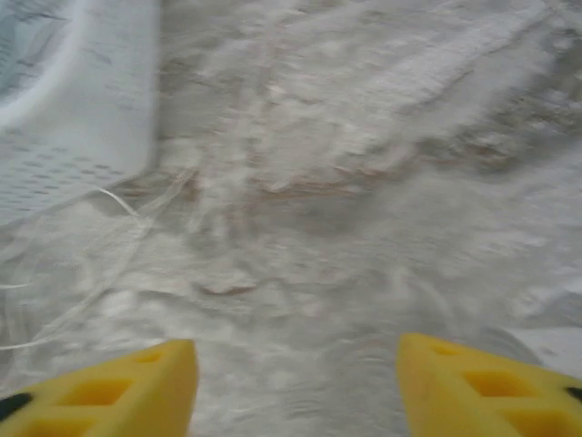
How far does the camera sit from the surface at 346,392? ~159 millimetres
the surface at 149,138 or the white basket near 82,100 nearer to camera the white basket near 82,100
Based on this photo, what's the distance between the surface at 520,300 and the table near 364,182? ~94 millimetres
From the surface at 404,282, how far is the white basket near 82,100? ~187 millimetres
